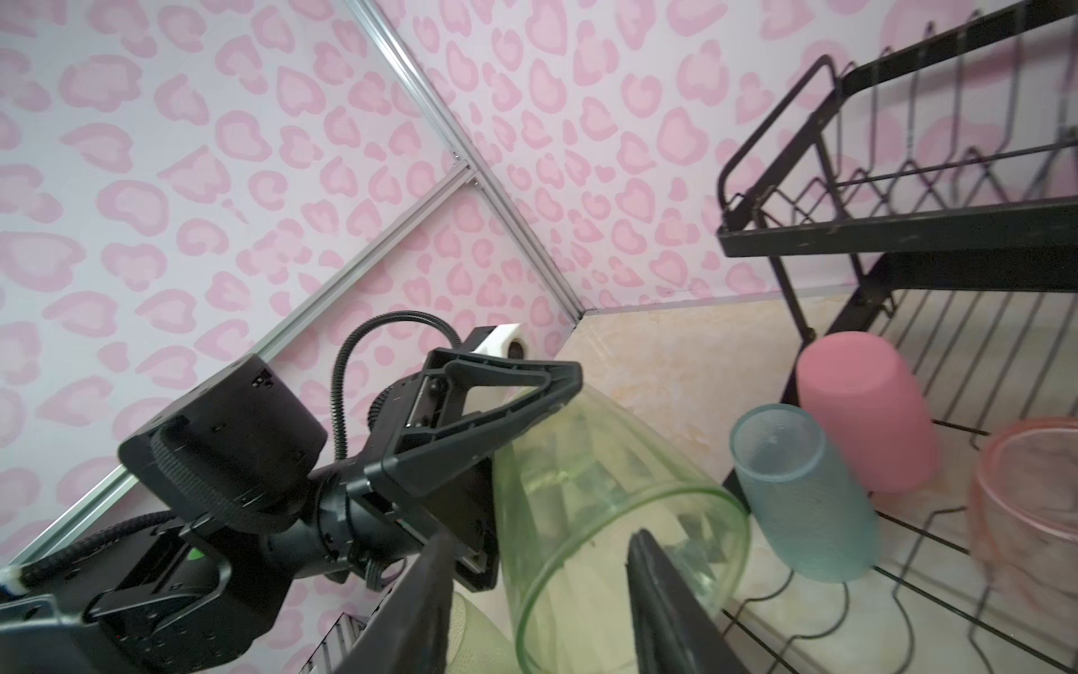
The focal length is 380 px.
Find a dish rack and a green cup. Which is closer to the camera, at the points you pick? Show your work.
Dish rack: pixel (960, 310), depth ≈ 36.8 cm
Green cup: pixel (604, 485), depth ≈ 11.1 cm
Depths: 11.1 < 36.8
Closer: green cup
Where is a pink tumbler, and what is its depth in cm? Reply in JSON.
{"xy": [859, 389], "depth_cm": 25.7}
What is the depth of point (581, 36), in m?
0.499
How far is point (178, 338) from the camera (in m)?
0.543
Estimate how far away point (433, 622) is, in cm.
7.8
